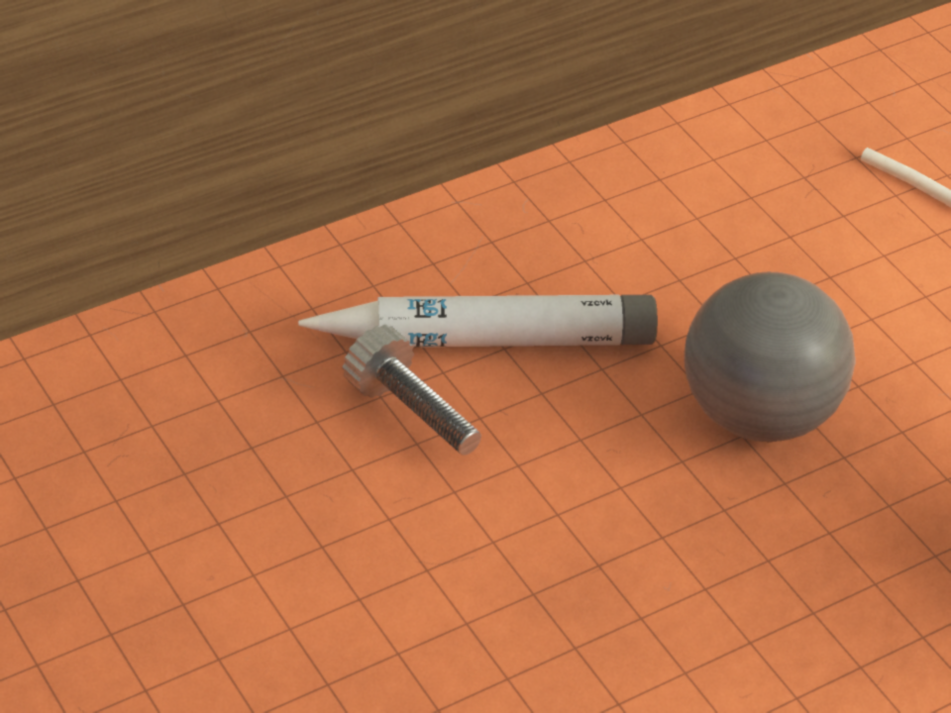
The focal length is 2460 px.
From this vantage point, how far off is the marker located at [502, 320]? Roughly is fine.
85cm.
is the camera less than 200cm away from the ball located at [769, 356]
Yes.
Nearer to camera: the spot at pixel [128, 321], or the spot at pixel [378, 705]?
The spot at pixel [378, 705].
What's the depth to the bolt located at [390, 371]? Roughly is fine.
82cm.
